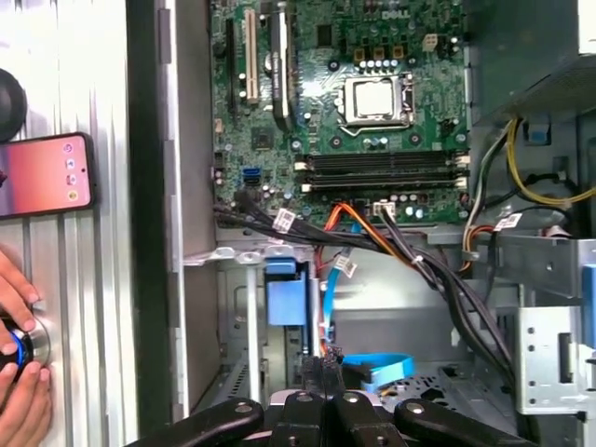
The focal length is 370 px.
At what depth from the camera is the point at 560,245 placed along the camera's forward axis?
8.60 inches

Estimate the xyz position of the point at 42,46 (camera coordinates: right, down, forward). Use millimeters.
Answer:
(-275, -195, 391)

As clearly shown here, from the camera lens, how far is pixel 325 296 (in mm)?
316

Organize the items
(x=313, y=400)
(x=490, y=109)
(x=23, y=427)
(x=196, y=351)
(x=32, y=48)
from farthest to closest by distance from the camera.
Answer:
(x=32, y=48), (x=23, y=427), (x=490, y=109), (x=196, y=351), (x=313, y=400)

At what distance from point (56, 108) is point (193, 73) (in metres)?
0.19

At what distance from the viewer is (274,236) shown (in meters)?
0.30

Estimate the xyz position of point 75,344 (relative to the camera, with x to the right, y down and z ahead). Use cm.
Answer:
(-23.9, 12.5, 39.1)

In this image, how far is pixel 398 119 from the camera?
0.35 meters

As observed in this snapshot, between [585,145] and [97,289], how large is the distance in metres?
0.51

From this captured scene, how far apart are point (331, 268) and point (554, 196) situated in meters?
0.23

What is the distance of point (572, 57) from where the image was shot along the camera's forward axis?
0.21 metres

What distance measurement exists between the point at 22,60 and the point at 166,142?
315 millimetres

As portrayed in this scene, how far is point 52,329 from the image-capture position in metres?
0.39

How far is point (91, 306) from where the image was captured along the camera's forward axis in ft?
1.28

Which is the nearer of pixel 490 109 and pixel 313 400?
pixel 313 400

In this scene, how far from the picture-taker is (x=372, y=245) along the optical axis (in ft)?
0.99

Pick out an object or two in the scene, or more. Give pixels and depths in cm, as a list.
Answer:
- phone (46, 172): 37.7 cm
